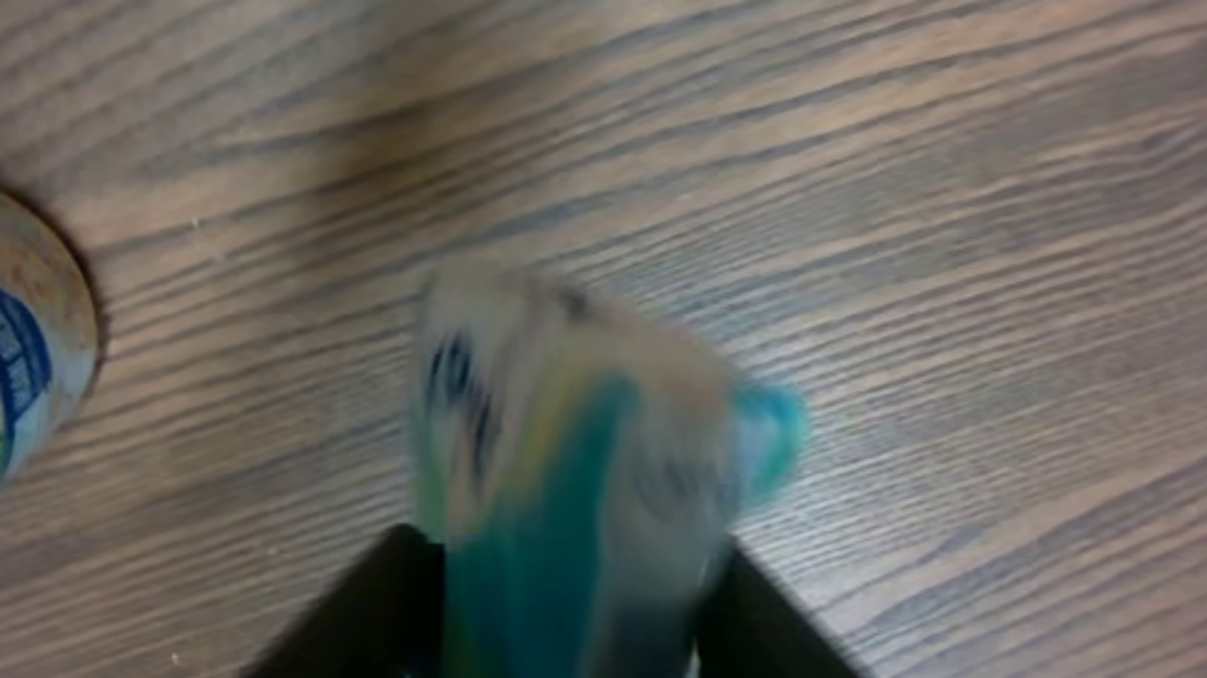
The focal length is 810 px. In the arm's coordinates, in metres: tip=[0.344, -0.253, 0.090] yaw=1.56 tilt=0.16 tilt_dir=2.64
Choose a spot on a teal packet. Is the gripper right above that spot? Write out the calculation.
Teal packet: pixel (562, 549)
Spot straight below the gripper: (553, 573)
Offset right in the picture ~ 0.001 m
Offset up in the picture ~ 0.009 m
Picture right, in the arm's axes = (cos(yaw), sin(yaw)) = (cos(1.56), sin(1.56)) = (0.011, 1.000)
Picture up, in the arm's axes = (-sin(yaw), cos(yaw)) = (-1.000, 0.011)
Move = offset right * picture right + offset up * picture up = 0.001 * (0.011, 1.000) + 0.009 * (-1.000, 0.011) = (-0.009, 0.001) m
New position = tip + move = (0.344, -0.253) + (-0.009, 0.001) = (0.335, -0.252) m
Length of the move = sqrt((-0.009)**2 + 0.001**2) = 0.009 m
Lined up (within 0.02 m)? 0.009 < 0.02, so yes
